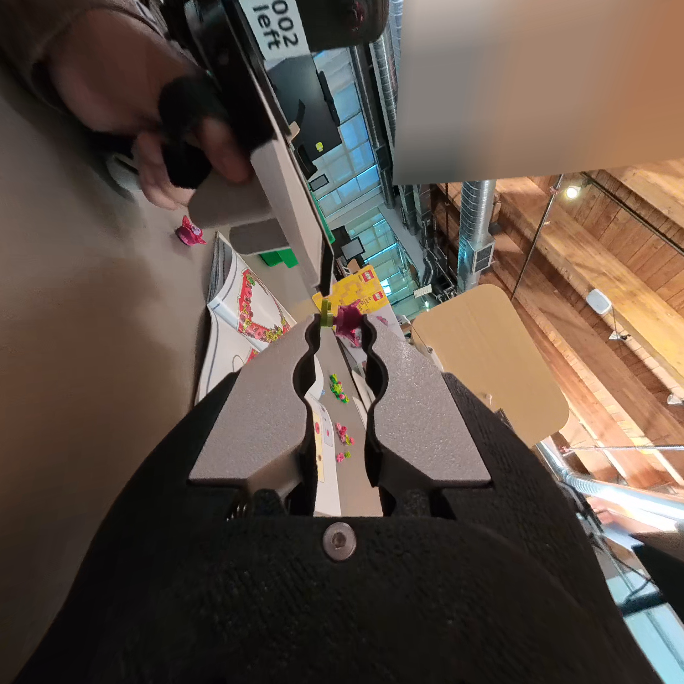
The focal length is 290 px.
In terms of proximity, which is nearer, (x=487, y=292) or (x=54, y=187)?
(x=54, y=187)

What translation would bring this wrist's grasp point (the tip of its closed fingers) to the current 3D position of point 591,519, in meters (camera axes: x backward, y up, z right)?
(-1.168, -0.831, 1.148)

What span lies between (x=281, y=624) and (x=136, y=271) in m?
0.183

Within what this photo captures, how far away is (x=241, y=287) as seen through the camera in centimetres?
24.1

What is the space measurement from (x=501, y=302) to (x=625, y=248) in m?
3.625

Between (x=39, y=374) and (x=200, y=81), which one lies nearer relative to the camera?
(x=39, y=374)

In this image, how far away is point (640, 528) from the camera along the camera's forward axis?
3.863 metres

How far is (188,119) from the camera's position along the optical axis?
0.127 meters

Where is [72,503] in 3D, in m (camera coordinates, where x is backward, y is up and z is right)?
(-0.090, -0.051, -0.085)

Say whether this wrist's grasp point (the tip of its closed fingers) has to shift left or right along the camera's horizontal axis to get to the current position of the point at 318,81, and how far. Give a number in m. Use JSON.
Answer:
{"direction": "left", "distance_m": 0.336}

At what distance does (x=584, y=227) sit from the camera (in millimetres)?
3337

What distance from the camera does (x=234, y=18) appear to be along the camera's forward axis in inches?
5.21

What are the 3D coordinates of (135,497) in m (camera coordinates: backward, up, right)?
(-0.061, -0.033, -0.044)

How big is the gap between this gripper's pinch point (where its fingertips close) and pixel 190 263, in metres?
0.144

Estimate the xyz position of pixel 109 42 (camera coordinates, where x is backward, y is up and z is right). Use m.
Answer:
(-0.135, 0.141, -0.110)

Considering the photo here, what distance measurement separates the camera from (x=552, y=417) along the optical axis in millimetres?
597

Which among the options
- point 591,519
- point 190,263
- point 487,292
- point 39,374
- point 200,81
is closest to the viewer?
point 39,374

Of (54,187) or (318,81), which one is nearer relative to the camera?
(54,187)

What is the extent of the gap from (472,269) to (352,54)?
4.134 metres

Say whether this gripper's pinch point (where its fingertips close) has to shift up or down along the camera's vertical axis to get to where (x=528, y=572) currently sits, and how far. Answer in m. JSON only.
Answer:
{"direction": "down", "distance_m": 0.051}

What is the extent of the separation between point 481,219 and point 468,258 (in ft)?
2.813

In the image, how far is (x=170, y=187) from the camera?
0.169 meters

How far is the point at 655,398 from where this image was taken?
3555mm

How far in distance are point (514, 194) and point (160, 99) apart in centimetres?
474.0

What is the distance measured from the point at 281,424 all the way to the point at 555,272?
534.0 cm

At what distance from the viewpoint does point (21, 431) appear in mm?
87

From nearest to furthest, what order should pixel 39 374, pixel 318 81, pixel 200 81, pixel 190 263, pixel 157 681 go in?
1. pixel 157 681
2. pixel 39 374
3. pixel 200 81
4. pixel 190 263
5. pixel 318 81
